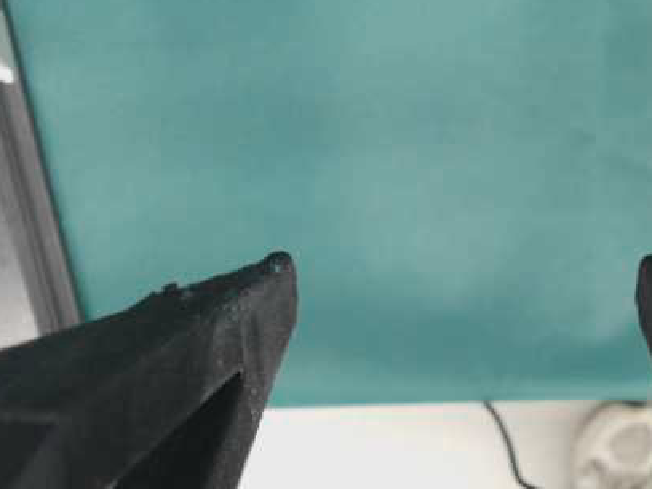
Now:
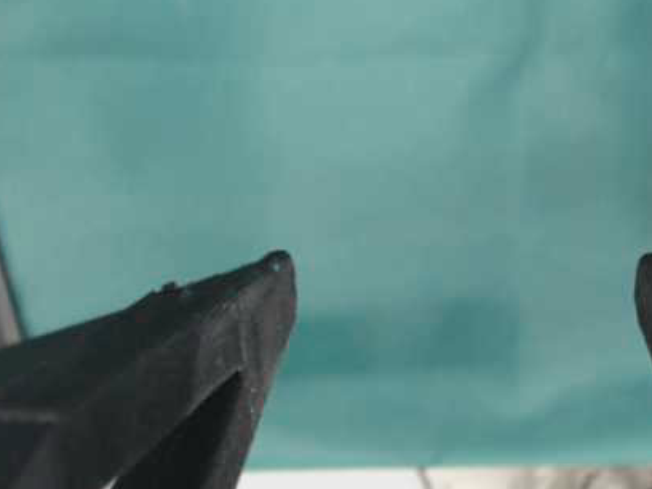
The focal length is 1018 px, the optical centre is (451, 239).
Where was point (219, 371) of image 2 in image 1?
on the gripper
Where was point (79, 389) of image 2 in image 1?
on the gripper
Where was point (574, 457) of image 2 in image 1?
out of view
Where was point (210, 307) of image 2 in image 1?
on the gripper
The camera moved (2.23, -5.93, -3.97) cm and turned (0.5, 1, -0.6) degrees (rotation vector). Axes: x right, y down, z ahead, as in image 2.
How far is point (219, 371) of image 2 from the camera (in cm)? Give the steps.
In image 1: it moves with the camera, so can't triangulate
Depth by eye ≈ 13.4 cm
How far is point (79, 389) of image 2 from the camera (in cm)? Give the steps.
In image 1: it moves with the camera, so can't triangulate
Depth by eye ≈ 10.2 cm
